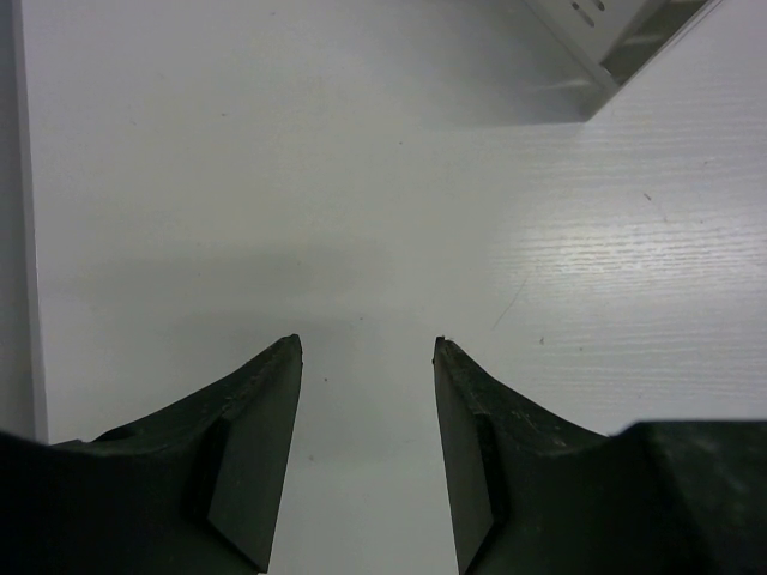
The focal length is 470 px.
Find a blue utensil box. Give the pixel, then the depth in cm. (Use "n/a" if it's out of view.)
n/a
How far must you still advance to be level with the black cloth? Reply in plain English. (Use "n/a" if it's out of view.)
n/a
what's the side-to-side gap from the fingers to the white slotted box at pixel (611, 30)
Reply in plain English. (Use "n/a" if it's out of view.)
The side-to-side move that centers the gripper on the white slotted box at pixel (611, 30) is 9.7 cm right.
